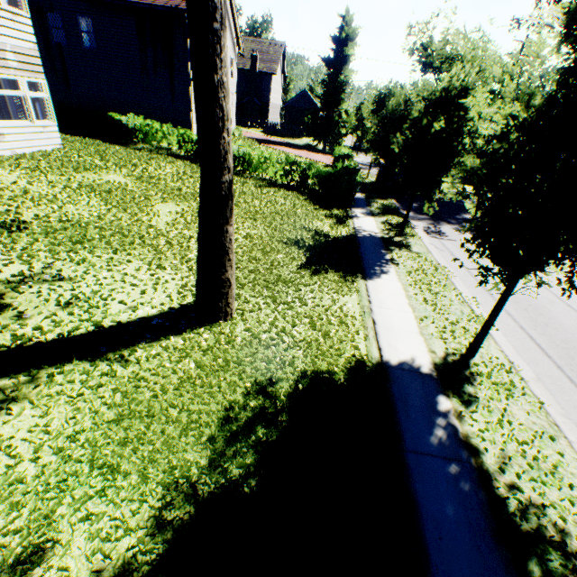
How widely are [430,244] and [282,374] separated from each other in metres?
11.0

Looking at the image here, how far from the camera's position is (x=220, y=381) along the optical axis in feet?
15.7

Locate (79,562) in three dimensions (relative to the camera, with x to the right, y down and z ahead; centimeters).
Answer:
(-201, 263, 278)

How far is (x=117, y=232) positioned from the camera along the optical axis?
7.95m

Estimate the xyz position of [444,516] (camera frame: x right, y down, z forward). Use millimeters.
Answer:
(2059, 2996, 3797)

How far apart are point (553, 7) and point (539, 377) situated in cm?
669

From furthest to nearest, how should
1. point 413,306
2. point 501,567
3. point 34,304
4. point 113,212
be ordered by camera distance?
point 113,212 > point 413,306 > point 34,304 > point 501,567

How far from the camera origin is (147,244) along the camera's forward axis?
25.5 ft

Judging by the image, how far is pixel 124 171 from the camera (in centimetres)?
1237

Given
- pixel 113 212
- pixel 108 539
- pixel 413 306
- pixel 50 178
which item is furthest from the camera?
pixel 50 178

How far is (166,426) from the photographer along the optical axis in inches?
156

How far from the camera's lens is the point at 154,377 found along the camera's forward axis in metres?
4.54

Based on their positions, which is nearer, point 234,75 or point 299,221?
point 299,221

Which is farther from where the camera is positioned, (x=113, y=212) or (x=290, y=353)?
(x=113, y=212)

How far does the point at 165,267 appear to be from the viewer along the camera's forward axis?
7.21 meters

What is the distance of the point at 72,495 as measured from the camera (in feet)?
10.3

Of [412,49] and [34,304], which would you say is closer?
[34,304]

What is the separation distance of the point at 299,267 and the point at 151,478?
6588mm

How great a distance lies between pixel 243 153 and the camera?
658 inches

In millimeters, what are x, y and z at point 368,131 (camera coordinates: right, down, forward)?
(4909, -9679, 17750)

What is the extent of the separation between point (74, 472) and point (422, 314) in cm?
779

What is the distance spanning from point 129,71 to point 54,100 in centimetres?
629

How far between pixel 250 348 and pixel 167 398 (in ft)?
5.67
